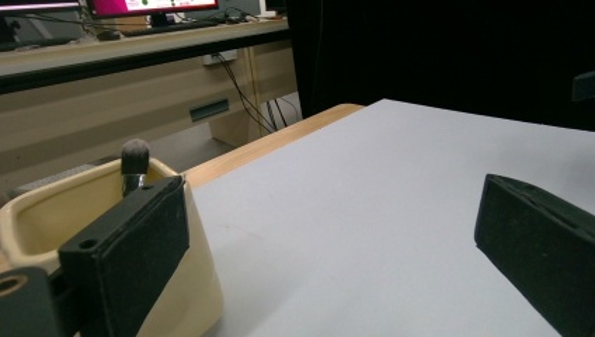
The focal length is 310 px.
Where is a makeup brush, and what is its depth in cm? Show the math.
Position in the image: (135, 149)
Endpoints: (121, 167), (148, 167)
Size in pixels = 148 - 121 = 27 px
Actual size ~ 1.7 cm
Distance from the camera = focal length * actual size / size in pixels = 310 * 1.7 / 27 = 19.5 cm
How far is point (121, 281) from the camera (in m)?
0.061
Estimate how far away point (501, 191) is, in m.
0.081
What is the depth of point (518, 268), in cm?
7.6
